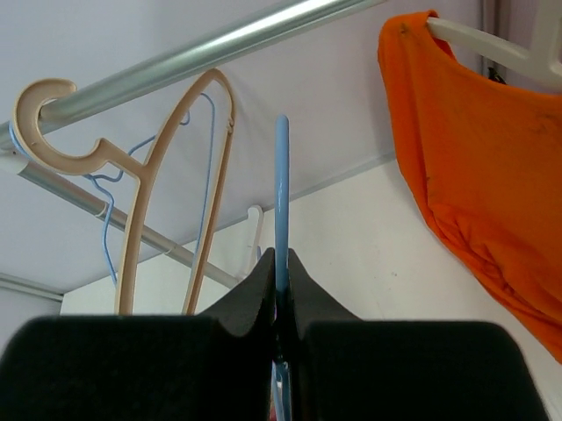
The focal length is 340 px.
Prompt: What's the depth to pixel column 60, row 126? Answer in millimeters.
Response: 271 mm

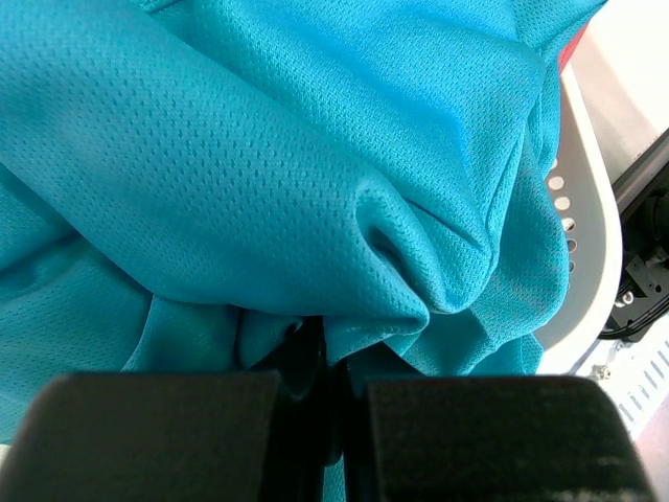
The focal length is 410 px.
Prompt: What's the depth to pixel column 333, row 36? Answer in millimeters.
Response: 103 mm

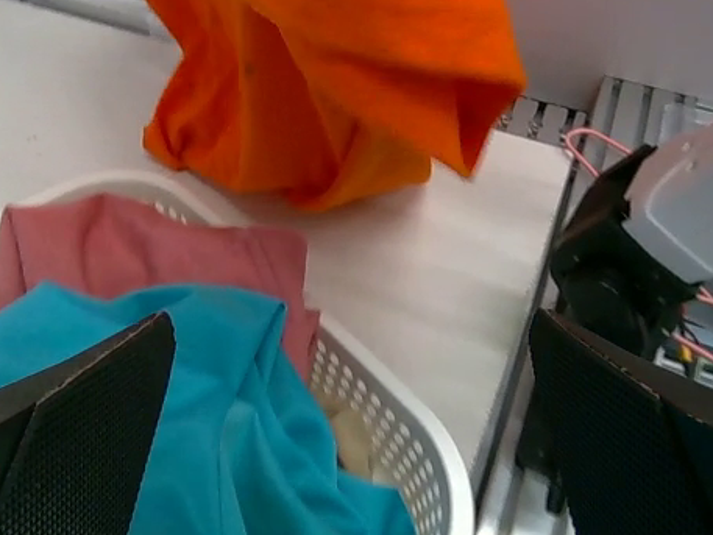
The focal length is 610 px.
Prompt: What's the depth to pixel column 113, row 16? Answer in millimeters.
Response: 697 mm

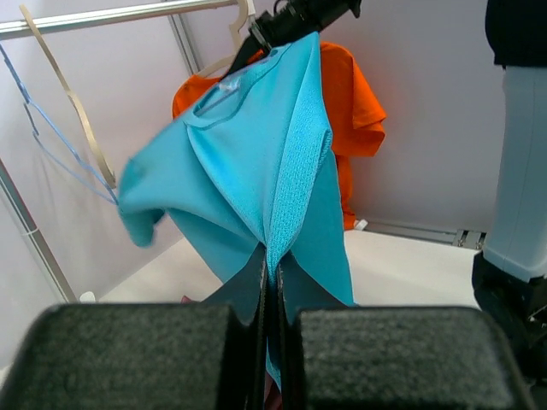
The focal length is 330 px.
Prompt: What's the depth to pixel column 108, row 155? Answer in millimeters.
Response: 761 mm

